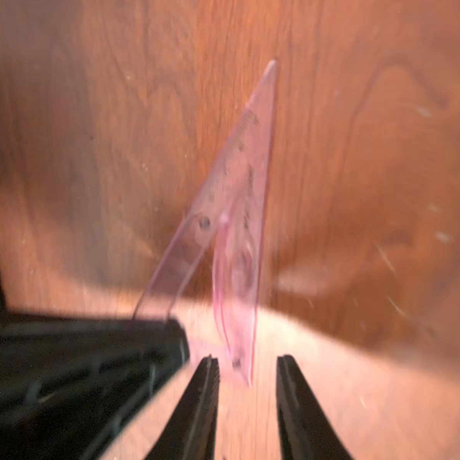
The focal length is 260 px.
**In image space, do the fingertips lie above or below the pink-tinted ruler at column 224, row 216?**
below

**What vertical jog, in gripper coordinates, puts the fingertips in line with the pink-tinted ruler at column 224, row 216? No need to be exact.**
4 cm up

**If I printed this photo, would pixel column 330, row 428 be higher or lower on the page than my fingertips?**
lower

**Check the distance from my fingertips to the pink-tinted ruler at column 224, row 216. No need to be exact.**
around 6 cm

